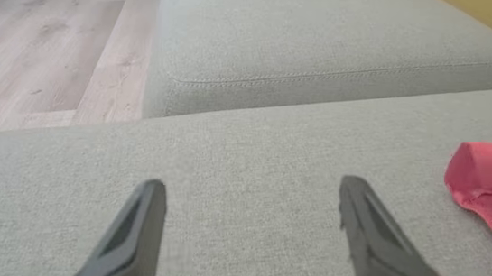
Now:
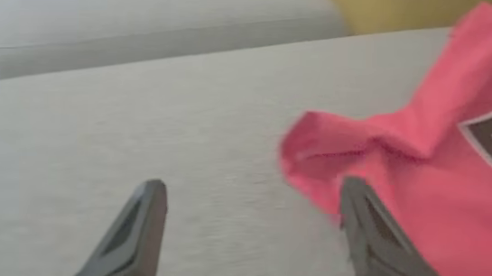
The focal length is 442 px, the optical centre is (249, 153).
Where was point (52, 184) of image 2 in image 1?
[282, 227]
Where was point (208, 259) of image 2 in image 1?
out of view
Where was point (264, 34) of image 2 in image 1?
[442, 79]
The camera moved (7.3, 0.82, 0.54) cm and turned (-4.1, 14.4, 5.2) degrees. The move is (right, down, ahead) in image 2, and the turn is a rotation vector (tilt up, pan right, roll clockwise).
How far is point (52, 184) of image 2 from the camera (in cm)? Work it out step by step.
Same point in image 1: (282, 227)
Lens distortion: small
Without the rotation = (282, 227) rotated by (4.1, -14.4, -5.2) degrees = (176, 197)
Shift in x = 176 − 52 = 124 px
Pixels from centre = 176 − 249 = -73 px
Depth = (focal length × move right − pixels from centre × move ahead) ÷ shift = (442 × 7.3 − (-73) × 0.54) ÷ 124 = (3226.6 − (-39.42)) ÷ 124 = 3266.02 ÷ 124 = 26.3 cm
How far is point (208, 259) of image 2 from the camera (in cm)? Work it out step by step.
Same point in image 1: out of view, so can't triangulate
Depth by eye ≈ 22.3 cm
